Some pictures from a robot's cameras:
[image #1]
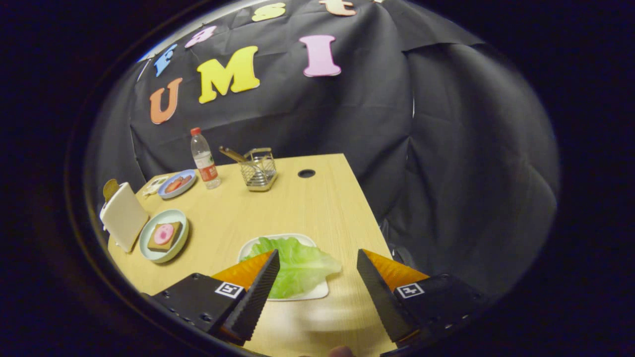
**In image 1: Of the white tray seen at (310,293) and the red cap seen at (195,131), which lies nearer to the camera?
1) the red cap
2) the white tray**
2)

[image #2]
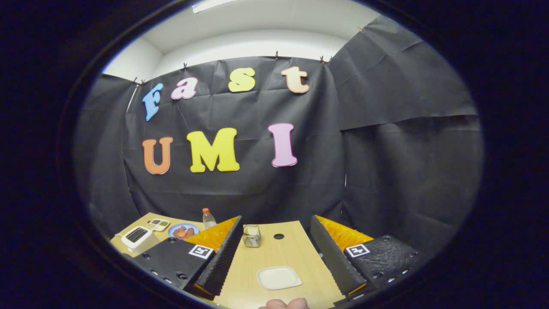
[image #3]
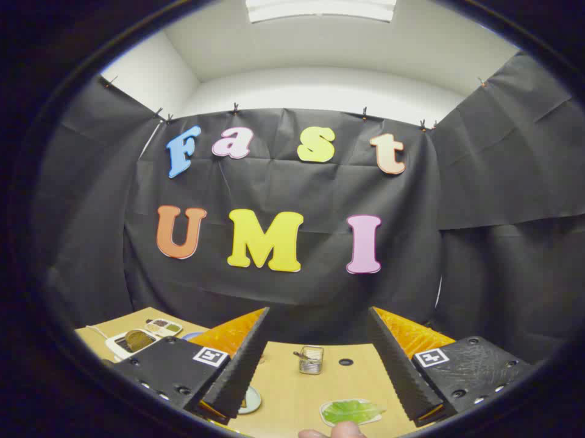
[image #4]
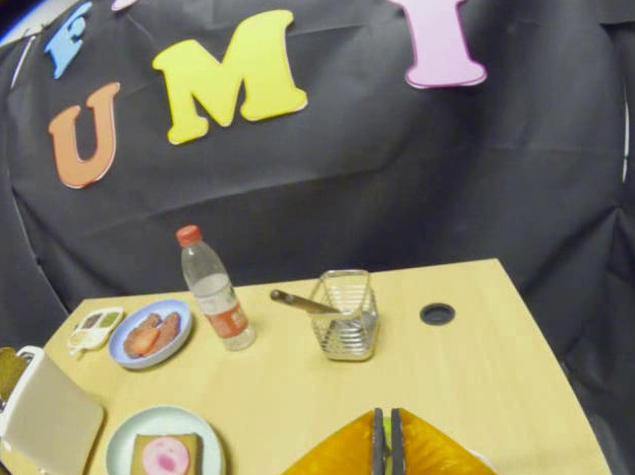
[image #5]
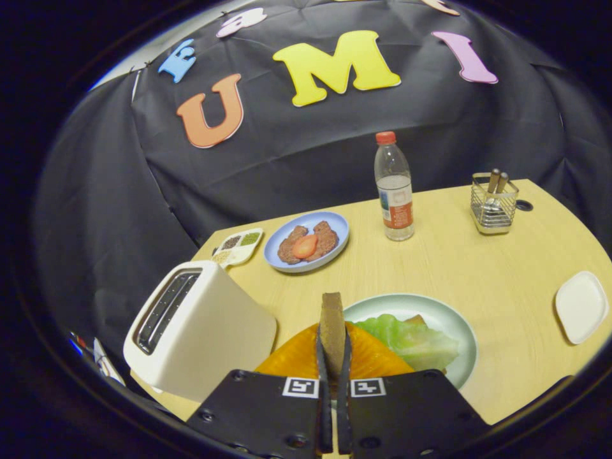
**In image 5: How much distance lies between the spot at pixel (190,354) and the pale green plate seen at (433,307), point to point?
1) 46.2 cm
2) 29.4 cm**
2)

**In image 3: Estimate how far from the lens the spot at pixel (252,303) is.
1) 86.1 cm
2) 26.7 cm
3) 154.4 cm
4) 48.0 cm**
1)

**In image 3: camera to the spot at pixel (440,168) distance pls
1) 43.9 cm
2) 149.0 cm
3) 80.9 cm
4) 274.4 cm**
3)

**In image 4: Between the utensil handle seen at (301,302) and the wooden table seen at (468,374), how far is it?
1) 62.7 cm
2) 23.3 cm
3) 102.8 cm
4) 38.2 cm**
2)

